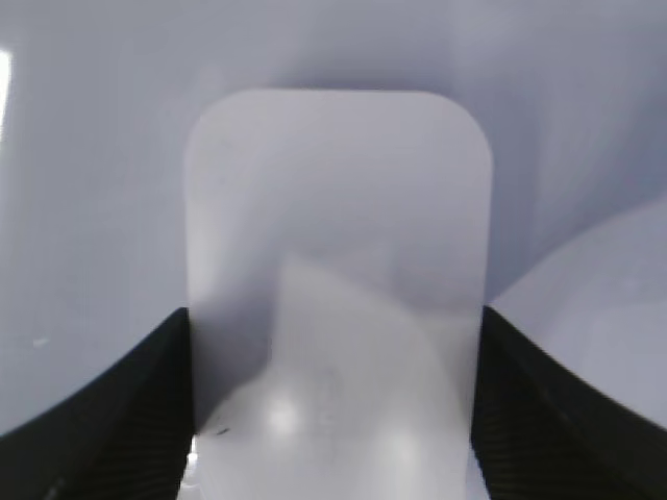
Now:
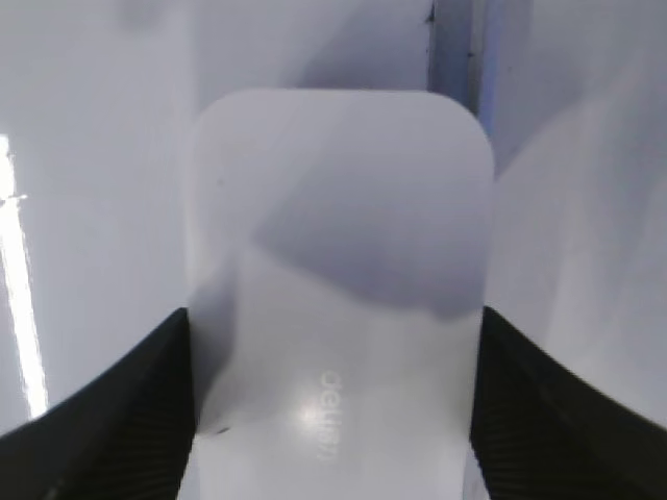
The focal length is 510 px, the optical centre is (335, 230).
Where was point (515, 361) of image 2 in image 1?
on the gripper
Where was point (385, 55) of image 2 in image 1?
out of view
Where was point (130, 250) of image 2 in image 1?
hidden
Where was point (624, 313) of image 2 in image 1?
out of view
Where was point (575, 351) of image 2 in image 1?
out of view
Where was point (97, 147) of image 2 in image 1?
hidden
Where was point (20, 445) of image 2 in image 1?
on the gripper
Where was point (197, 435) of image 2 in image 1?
moved
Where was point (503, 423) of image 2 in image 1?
on the gripper
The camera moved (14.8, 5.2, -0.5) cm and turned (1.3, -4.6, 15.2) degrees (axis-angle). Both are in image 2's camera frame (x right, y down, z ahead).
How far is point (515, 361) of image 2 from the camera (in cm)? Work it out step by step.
Match in image 1: it moves with the camera, so can't triangulate
Depth ≈ 9.1 cm
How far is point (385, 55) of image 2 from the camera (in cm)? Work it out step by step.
Match in image 1: out of view, so can't triangulate
Depth ≈ 14.2 cm
